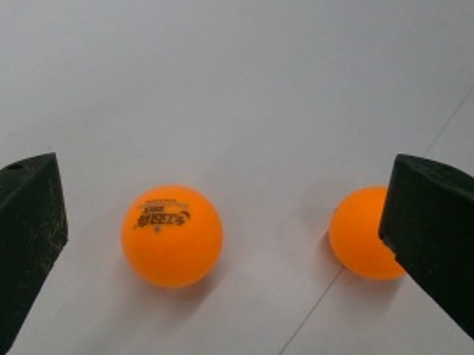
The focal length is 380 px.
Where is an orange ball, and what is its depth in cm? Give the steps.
Position in the image: (172, 226)
Edges: (126, 213), (216, 258)
Span in pixels = sqrt((216 - 126)**2 + (258 - 213)**2) = 101 px
Real span ~ 3.7 cm
Distance from the camera = focal length * real span / span in pixels = 380 * 3.7 / 101 = 13.9 cm
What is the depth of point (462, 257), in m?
0.075
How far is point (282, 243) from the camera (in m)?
0.177
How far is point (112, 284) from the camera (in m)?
0.158
